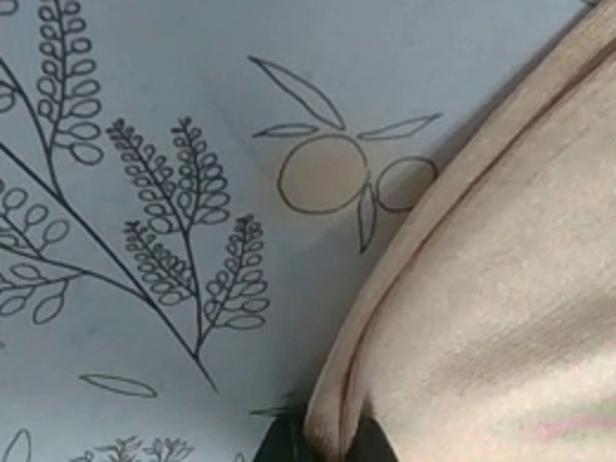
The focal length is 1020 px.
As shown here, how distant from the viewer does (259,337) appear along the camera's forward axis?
131mm

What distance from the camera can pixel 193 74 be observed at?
10.2 cm

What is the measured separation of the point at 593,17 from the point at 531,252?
0.034m

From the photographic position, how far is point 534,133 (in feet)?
0.394

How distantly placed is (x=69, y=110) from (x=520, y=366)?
3.15 inches

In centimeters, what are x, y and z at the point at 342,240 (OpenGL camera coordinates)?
(0.4, -0.1, -12.4)

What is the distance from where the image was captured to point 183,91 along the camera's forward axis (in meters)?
0.103

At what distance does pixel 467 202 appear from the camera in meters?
0.124

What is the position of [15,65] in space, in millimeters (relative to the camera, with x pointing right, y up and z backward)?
(-27, 15, -95)

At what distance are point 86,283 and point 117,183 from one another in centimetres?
1.4

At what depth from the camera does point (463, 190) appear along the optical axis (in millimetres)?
123

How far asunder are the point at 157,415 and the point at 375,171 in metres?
0.046

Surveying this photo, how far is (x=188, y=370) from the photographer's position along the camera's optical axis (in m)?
0.132

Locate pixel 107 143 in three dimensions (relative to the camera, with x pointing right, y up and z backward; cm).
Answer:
(-2.0, 0.9, -10.4)

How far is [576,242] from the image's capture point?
13.5 centimetres

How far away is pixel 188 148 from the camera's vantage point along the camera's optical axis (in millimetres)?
107

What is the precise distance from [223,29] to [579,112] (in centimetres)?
4.5

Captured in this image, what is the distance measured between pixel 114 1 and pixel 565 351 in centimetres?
8.8
